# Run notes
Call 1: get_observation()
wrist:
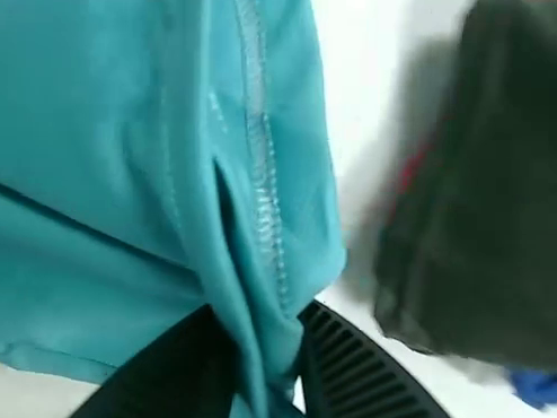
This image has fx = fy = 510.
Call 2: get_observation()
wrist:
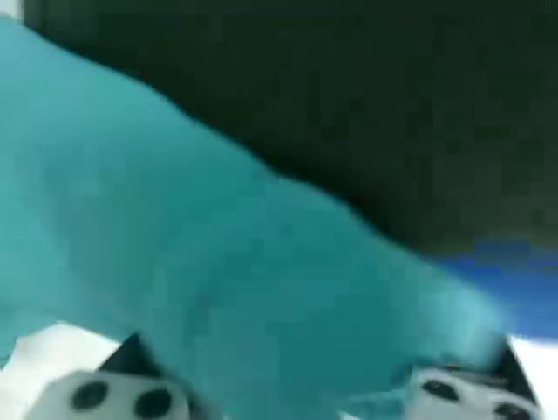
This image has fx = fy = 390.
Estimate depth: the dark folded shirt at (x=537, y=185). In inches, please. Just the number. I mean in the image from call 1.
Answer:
6.8
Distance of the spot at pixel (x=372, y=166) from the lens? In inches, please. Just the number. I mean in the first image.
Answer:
9.1
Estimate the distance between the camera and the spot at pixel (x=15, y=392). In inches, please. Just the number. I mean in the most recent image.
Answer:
6.5
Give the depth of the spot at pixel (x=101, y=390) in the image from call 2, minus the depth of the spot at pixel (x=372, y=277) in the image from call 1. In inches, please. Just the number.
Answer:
-6.7
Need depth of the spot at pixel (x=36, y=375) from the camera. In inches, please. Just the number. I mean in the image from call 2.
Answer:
6.4
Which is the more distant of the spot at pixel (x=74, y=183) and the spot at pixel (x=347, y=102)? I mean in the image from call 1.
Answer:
spot at pixel (x=347, y=102)
